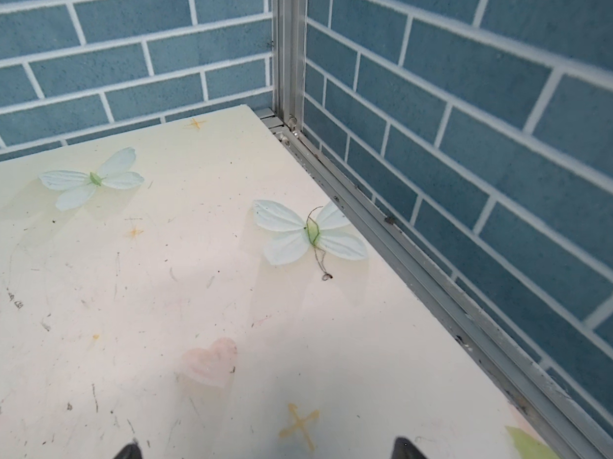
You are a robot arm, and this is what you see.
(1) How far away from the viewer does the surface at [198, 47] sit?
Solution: 16.7in
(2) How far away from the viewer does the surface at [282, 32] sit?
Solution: 17.6in
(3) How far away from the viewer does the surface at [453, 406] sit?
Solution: 7.9in
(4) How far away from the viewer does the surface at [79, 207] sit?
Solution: 12.2in
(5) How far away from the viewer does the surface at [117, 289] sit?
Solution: 9.5in
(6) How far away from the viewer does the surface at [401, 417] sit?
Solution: 7.6in
